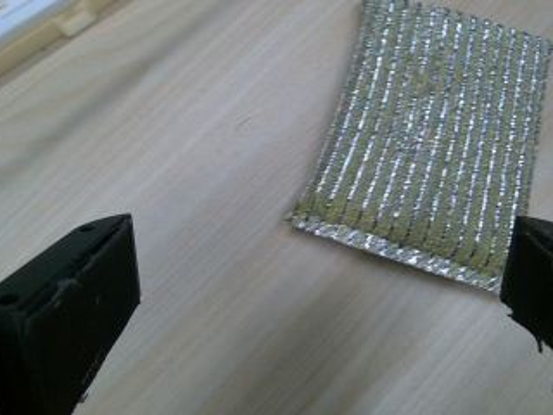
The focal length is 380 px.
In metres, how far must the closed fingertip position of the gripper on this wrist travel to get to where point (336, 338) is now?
0.053

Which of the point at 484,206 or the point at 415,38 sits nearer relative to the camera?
the point at 484,206

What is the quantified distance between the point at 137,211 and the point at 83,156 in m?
0.037

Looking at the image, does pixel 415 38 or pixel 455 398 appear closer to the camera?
pixel 455 398

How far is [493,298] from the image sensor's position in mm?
147

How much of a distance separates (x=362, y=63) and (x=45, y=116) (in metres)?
0.150

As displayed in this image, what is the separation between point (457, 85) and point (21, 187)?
0.203 metres

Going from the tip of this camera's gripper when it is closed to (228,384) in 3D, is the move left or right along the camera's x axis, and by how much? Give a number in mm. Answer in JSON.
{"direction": "left", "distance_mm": 30}

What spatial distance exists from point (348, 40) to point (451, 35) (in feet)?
0.171

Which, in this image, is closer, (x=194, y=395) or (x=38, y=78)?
(x=194, y=395)

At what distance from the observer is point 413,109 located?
0.172 metres

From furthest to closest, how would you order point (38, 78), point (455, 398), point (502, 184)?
1. point (38, 78)
2. point (502, 184)
3. point (455, 398)

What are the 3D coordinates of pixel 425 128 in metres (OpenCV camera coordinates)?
(0.068, -0.036, 0.169)

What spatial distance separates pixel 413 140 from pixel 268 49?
3.28 inches

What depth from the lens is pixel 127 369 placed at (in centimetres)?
14.1

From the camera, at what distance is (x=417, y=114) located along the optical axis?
17.1 cm

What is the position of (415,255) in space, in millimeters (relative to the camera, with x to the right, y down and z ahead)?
(54, 19, 145)

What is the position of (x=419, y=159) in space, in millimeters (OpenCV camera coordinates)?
(62, -21, 162)

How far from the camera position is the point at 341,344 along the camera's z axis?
142 mm

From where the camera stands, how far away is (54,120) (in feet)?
0.570

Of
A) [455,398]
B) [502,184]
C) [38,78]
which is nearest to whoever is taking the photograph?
[455,398]

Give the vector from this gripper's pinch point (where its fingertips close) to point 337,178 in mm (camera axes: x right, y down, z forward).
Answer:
(13, -19, 42)

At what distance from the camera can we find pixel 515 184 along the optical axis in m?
0.160

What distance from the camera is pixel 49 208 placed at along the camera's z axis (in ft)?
0.527

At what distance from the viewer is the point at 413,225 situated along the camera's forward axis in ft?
0.482

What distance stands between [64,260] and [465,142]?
0.534 feet

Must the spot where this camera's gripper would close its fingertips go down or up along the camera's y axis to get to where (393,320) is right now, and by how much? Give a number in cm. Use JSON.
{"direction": "down", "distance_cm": 3.7}
